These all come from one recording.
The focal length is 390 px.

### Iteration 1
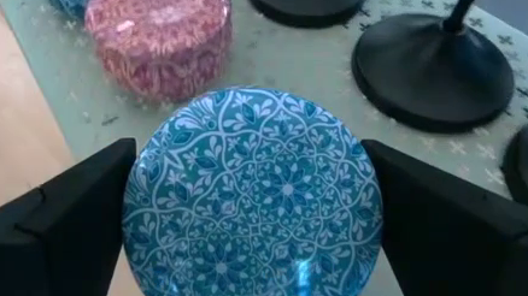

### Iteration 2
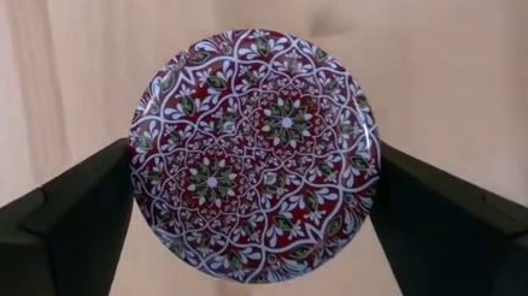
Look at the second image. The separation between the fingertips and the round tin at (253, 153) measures 2cm.
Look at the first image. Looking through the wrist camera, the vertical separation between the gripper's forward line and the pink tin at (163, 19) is 3cm up.
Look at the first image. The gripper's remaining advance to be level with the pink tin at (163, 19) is 6cm.
